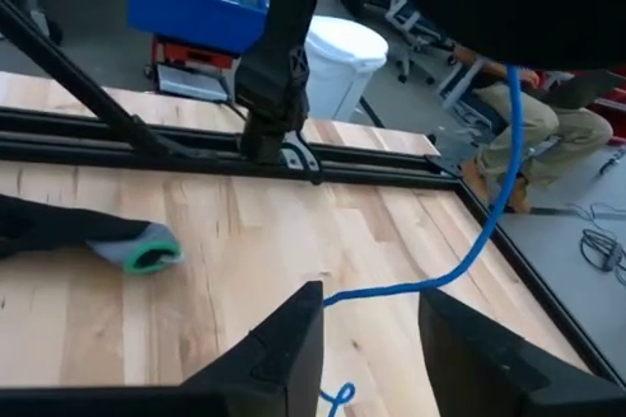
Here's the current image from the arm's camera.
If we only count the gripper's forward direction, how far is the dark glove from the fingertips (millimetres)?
244 mm.

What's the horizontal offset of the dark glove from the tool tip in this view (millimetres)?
280 mm to the left.

